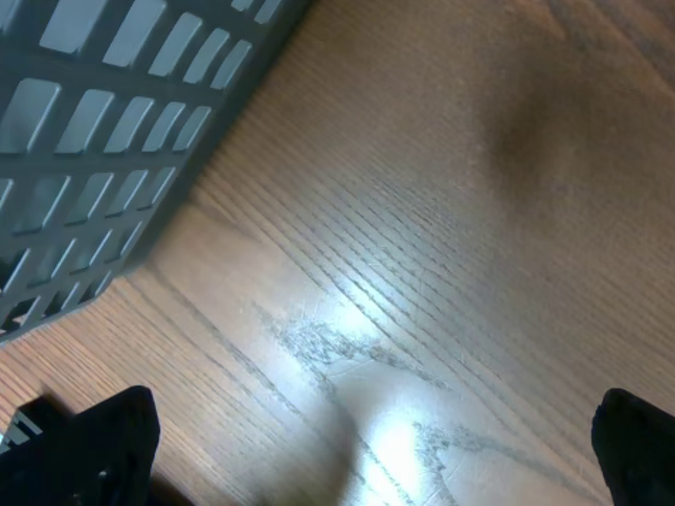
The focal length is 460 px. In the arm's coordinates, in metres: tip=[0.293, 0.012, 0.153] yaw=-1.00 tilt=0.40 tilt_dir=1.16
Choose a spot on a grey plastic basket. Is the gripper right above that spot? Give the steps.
Grey plastic basket: at (82, 90)
Going straight down, the gripper lands at: (439, 276)
Offset right in the image ≈ -0.104 m
Offset up in the image ≈ 0.077 m
Image right, in the arm's axes = (cos(yaw), sin(yaw)) = (cos(-1.00), sin(-1.00)) = (0.540, -0.841)
Image up, in the arm's axes = (-sin(yaw), cos(yaw)) = (0.841, 0.540)
Move = offset right * image right + offset up * image up = -0.104 * (0.540, -0.841) + 0.077 * (0.841, 0.540) = (0.009, 0.129) m
New position = tip + move = (0.293, 0.012) + (0.009, 0.129) = (0.302, 0.141) m
Length of the move = sqrt(0.009^2 + 0.129^2) = 0.129 m
Lined up (within 0.02 m)? 0.129 >= 0.02, so no
